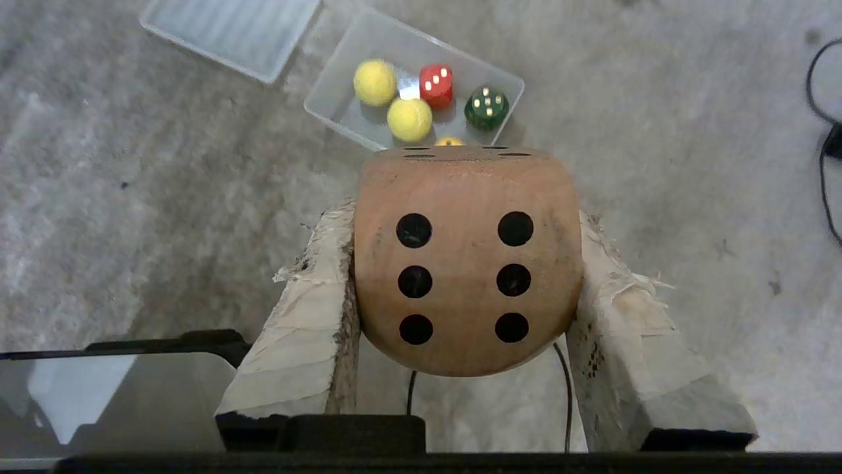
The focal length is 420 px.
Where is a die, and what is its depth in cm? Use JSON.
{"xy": [437, 74], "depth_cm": 60.7}
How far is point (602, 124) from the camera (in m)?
0.637
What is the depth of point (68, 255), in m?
0.673
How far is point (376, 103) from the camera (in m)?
0.629
